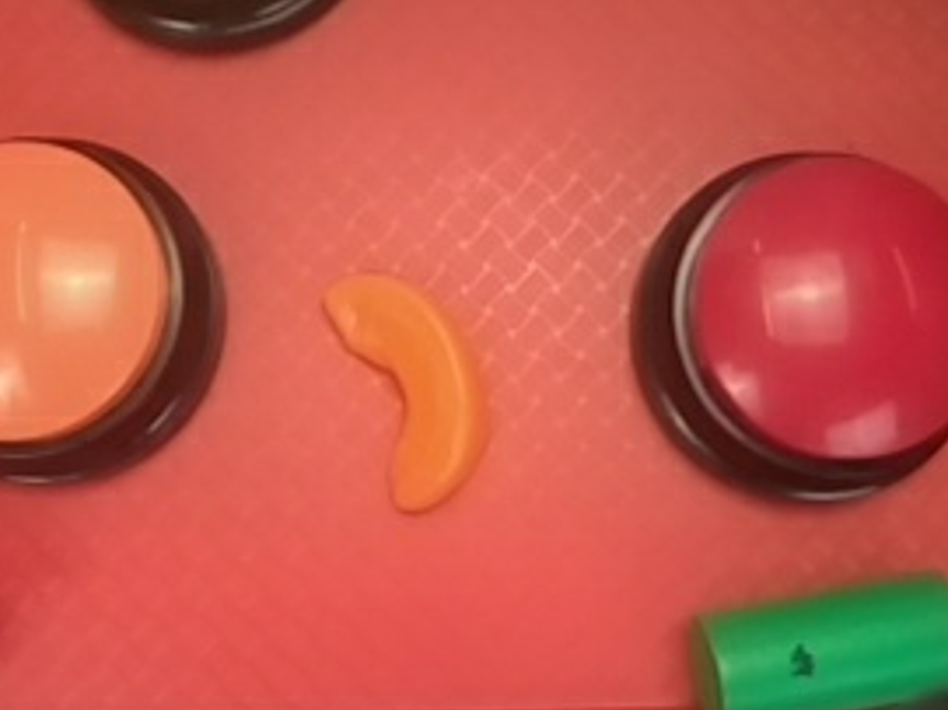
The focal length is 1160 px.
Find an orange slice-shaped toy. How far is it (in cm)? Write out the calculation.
Pixel: (414, 389)
Endpoints: (377, 274), (455, 492)
Span in the image = sqrt((455 - 377)^2 + (492 - 274)^2) = 232 px
Real span ≈ 5.8 cm
Depth = focal length * real span / span in the image = 1160 * 5.8 / 232 = 29.0 cm
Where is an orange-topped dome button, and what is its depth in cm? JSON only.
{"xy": [22, 299], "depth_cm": 26.3}
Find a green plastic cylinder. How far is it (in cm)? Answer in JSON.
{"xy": [830, 652], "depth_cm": 26.4}
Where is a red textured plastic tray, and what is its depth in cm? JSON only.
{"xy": [547, 61], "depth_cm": 30.5}
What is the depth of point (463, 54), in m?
0.305
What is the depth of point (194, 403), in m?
0.290
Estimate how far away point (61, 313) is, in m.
0.264
